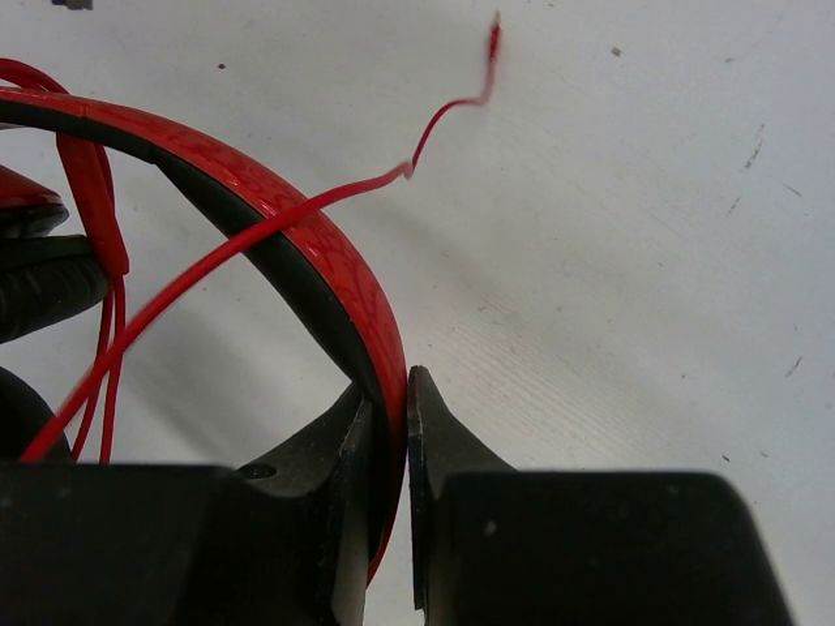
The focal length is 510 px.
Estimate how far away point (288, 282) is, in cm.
10.9
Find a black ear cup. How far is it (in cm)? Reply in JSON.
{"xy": [54, 279], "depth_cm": 12.8}
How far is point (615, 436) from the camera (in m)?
0.297
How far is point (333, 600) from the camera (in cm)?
6.9
